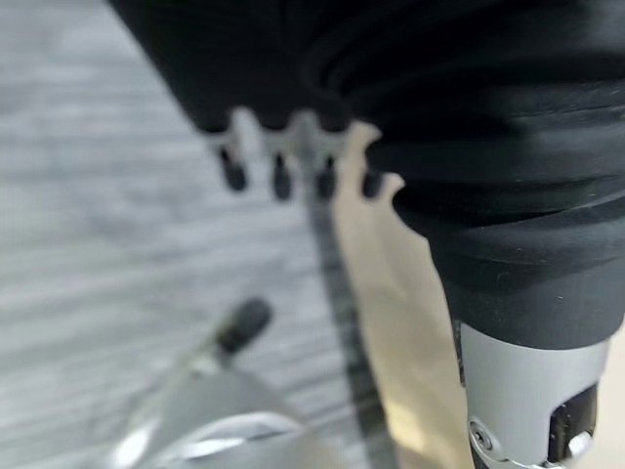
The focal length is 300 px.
Report the depth value at the point at (288, 351). Answer in cm. A rough figure will do. -> 60 cm
Let me know the depth of the point at (304, 321). Answer in cm. A rough figure will do. -> 62 cm
What's the additional depth of the point at (218, 188) compared with the point at (588, 263), in cm? A rough figure will do. -> 57 cm
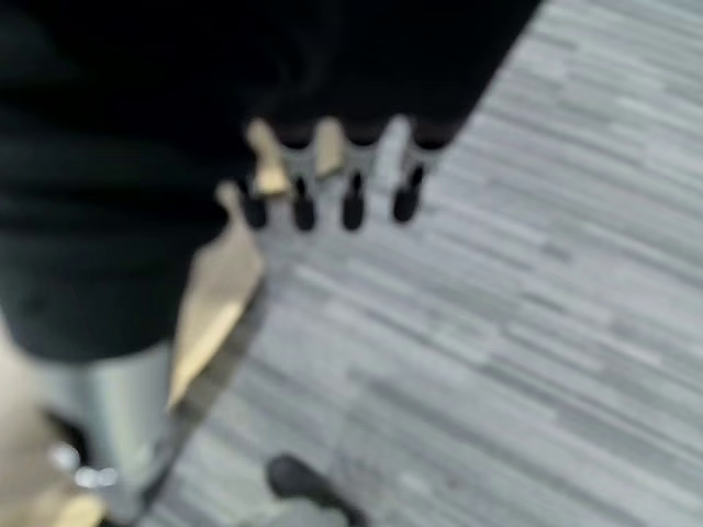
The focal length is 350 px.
Report the depth value at the point at (587, 475). Answer in cm. A rough figure will do. -> 51 cm
Let me know the depth of the point at (216, 433). Answer in cm. A rough figure will do. -> 58 cm
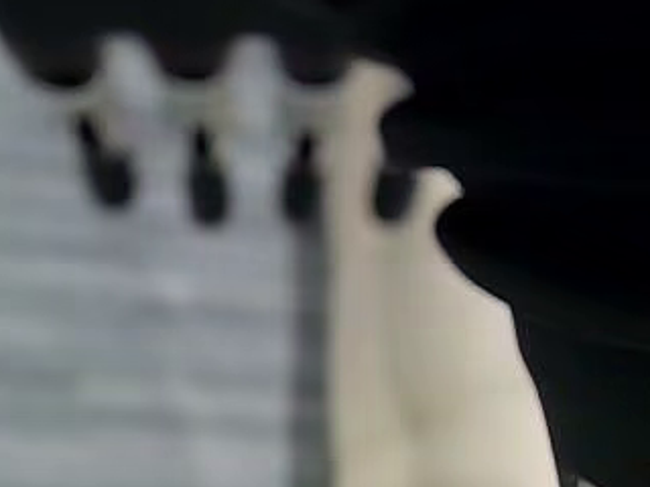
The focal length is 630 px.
Report the depth value at the point at (301, 7). Answer in cm. A rough figure will do. -> 9 cm
Let me know the depth of the point at (504, 268). Answer in cm. A rough figure will do. -> 8 cm
